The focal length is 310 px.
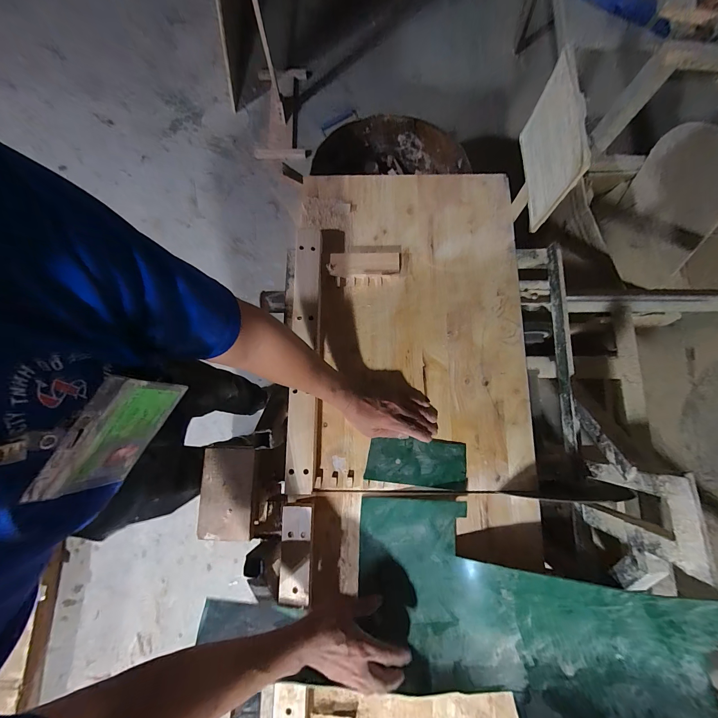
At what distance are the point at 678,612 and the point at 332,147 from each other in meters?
1.50

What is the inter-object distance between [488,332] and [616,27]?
1.25 m

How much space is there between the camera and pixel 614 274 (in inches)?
33.72

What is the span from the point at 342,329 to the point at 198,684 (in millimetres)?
532

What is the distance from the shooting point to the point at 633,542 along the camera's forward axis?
0.45 meters

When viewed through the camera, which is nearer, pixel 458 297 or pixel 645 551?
pixel 645 551

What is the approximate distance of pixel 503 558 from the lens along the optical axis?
1.797ft

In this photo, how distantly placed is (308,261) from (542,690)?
2.762 ft

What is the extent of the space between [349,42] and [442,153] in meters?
0.84

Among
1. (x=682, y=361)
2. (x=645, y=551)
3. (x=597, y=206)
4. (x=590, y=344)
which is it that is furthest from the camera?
(x=597, y=206)

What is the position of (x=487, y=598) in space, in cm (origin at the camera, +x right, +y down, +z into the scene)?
(21.3, 39.9, 51.9)

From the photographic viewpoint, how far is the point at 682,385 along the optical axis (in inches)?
40.39

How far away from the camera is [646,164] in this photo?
3.394ft

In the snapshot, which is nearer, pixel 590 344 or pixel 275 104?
pixel 590 344

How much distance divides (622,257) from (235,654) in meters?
1.45

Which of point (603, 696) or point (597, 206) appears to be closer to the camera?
point (603, 696)

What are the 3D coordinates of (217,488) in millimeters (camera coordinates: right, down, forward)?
(-253, 231, 557)

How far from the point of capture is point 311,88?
1.66 meters

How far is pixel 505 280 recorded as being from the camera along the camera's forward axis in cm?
63.8

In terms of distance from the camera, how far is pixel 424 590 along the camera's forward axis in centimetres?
54.2

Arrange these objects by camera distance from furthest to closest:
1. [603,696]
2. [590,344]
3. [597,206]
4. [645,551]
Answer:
1. [597,206]
2. [590,344]
3. [603,696]
4. [645,551]

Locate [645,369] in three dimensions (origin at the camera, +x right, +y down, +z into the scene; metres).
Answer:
(1.018, 0.038, 1.112)

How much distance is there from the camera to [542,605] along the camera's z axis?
50.9 centimetres
